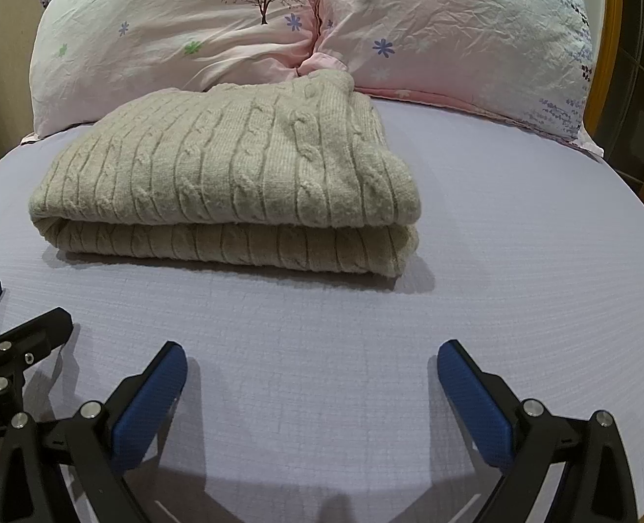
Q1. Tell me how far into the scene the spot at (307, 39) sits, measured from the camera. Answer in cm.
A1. Depth: 33.2 centimetres.

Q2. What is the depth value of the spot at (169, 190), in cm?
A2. Approximately 12.6 centimetres.

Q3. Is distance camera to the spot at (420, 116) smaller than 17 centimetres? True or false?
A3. false

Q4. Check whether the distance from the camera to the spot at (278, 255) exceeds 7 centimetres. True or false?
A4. true

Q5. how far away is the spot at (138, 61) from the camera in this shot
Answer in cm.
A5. Roughly 27.9 centimetres from the viewpoint.

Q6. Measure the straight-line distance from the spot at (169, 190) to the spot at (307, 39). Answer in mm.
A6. About 345 millimetres apart.

